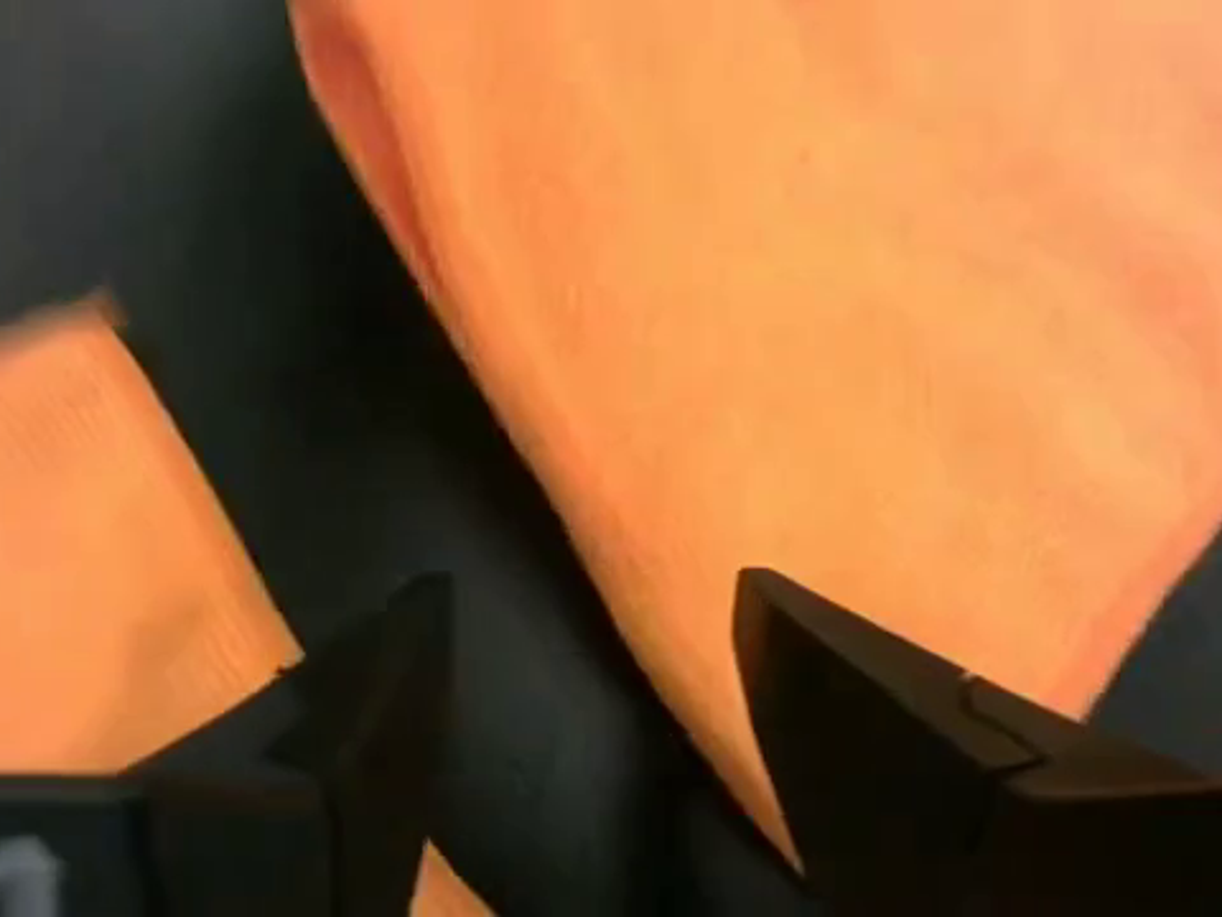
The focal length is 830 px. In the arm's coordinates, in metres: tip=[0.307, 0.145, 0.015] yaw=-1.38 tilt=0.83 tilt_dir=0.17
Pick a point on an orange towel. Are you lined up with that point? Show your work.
Orange towel: pixel (869, 255)
Where the gripper would land if it went straight down: (578, 644)
Gap right in the image ≈ 0.058 m
Gap up in the image ≈ 0.074 m
Image right, in the arm's axes = (cos(yaw), sin(yaw)) = (cos(-1.38), sin(-1.38)) = (0.190, -0.982)
Image up, in the arm's axes = (-sin(yaw), cos(yaw)) = (0.982, 0.190)
Move = gap right × image right + gap up × image up = 0.058 × (0.190, -0.982) + 0.074 × (0.982, 0.190) = (0.084, -0.043) m
Goal = tip + move = (0.307, 0.145) + (0.084, -0.043) = (0.391, 0.102) m
Distance to move = √(0.084² + (-0.043)²) = 0.094 m
Lined up (within 0.02 m)? 0.094 ≥ 0.02, so no
